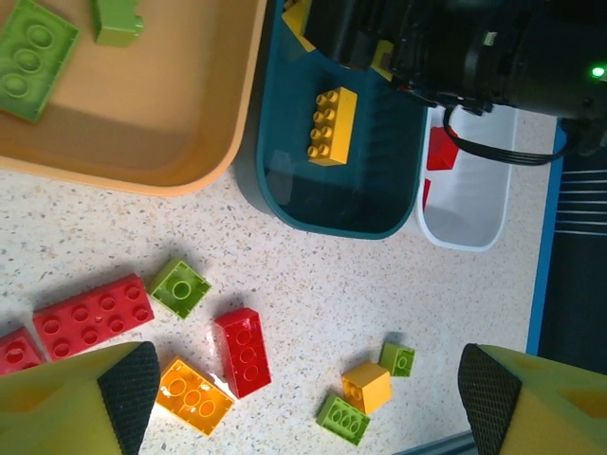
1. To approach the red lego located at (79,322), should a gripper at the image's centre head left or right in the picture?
left
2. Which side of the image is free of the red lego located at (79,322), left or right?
right
